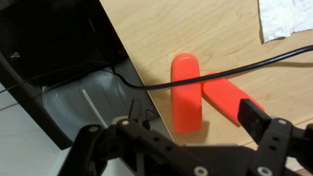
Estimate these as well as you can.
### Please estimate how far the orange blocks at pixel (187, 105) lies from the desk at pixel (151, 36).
10.3 centimetres

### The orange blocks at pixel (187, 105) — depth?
24.7 centimetres

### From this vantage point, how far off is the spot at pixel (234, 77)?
25.8 centimetres

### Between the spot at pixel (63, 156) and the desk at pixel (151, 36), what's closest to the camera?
the desk at pixel (151, 36)

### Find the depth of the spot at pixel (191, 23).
22.4 centimetres

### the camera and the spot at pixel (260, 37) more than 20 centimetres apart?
yes

